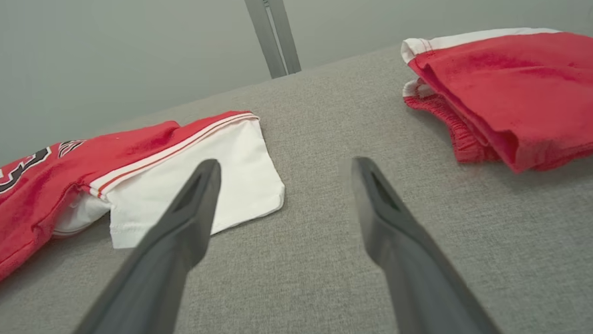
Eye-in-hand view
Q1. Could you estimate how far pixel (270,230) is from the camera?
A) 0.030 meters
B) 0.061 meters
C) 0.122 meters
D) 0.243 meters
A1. D

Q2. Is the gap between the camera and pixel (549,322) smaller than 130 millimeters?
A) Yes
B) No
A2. B

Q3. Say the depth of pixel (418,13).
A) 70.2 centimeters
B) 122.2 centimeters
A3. A

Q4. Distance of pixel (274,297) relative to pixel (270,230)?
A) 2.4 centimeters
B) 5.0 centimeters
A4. B

